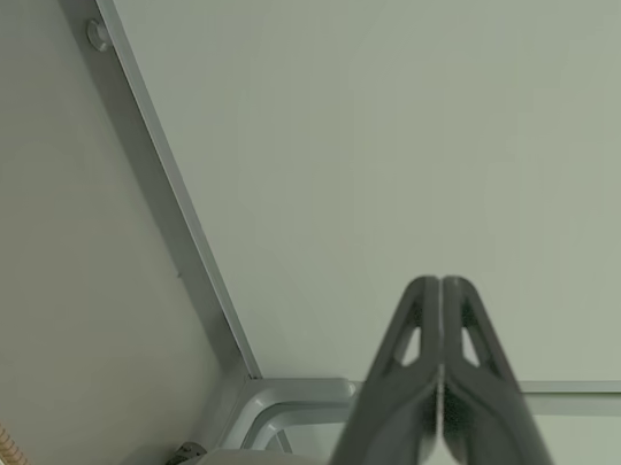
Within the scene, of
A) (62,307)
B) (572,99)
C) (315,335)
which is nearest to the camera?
(572,99)

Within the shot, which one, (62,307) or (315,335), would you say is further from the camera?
(315,335)

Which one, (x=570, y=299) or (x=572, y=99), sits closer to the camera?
(x=572, y=99)

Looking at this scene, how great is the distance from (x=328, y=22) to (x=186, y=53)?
181 mm

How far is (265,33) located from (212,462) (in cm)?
56.4

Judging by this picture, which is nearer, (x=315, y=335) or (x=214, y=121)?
(x=214, y=121)

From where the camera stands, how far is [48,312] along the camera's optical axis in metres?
0.73

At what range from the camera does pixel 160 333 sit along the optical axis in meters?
0.92

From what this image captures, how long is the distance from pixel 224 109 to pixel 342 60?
168 millimetres

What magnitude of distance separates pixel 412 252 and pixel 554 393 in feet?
1.13

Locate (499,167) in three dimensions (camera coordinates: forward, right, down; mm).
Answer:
(704, 242, -86)

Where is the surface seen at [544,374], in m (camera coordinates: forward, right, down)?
(0.837, 0.376, 0.228)

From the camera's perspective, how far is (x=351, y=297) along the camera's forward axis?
86.4cm

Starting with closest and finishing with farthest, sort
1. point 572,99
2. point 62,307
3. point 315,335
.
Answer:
point 572,99 → point 62,307 → point 315,335

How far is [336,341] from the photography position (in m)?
0.91

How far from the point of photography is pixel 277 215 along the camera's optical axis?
0.83 meters

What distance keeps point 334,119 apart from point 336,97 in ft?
0.10

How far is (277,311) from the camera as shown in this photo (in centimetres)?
91.2

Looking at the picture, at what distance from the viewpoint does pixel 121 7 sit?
0.74m

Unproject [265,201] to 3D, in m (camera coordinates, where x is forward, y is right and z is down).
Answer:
(0.820, -0.059, -0.041)

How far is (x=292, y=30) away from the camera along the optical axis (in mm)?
701

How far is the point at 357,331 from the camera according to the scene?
35.11 inches

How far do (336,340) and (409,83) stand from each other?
427 mm
